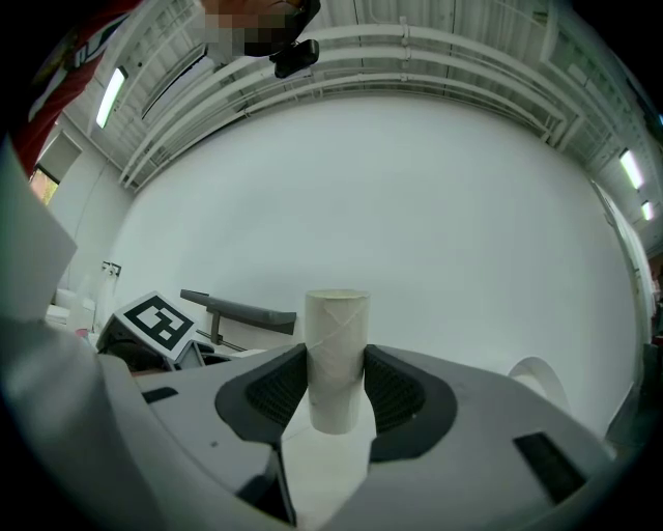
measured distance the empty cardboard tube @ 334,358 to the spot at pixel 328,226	320 mm
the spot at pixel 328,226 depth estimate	372 mm
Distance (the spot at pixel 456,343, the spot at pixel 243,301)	495 mm
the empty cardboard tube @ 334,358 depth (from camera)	93 mm
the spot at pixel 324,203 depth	397 mm
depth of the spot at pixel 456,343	246 mm
